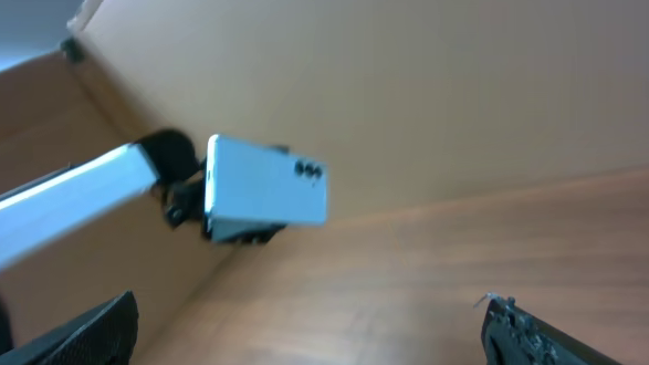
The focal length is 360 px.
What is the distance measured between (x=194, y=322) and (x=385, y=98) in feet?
2.319

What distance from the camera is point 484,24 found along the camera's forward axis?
53.7 centimetres

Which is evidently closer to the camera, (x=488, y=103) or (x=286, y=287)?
(x=488, y=103)

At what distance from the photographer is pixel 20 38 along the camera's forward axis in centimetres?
104.6

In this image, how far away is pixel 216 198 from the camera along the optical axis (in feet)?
0.962

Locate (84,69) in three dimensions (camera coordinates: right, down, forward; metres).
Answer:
(-0.690, -0.326, 0.999)

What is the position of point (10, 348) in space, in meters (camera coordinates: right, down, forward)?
(-0.263, 0.140, 0.289)

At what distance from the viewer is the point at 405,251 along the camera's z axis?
0.688 meters

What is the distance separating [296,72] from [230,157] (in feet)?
1.558

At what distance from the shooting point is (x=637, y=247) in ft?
1.479

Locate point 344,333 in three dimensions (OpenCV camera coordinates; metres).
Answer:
(0.032, 0.247, 0.587)

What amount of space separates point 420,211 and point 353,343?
0.328 meters

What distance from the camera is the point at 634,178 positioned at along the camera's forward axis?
0.544 meters

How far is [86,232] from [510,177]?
0.974 meters

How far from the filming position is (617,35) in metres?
0.479

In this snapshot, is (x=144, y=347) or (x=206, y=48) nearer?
(x=206, y=48)

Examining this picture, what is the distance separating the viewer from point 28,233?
0.318 meters

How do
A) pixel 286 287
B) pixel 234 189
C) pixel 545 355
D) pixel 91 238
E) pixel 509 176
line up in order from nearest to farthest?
1. pixel 545 355
2. pixel 234 189
3. pixel 509 176
4. pixel 286 287
5. pixel 91 238

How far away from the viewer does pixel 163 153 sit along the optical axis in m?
0.414

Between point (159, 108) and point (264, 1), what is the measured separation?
20.84 inches

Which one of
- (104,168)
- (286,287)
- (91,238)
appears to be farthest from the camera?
(91,238)

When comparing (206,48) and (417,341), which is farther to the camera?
(206,48)

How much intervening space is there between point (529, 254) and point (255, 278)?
2.064 feet
